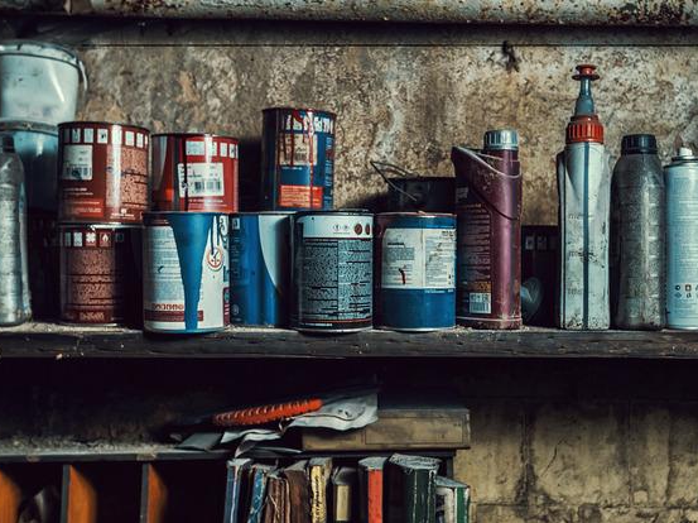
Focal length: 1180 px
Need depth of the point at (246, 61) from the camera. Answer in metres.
1.663 m.

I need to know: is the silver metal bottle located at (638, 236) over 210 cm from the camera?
No.

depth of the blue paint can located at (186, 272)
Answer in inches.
54.3 in.

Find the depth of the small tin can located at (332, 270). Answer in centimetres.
139.2 cm.

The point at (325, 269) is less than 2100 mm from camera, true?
Yes.

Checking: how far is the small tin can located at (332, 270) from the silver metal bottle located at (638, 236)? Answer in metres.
0.369 m.

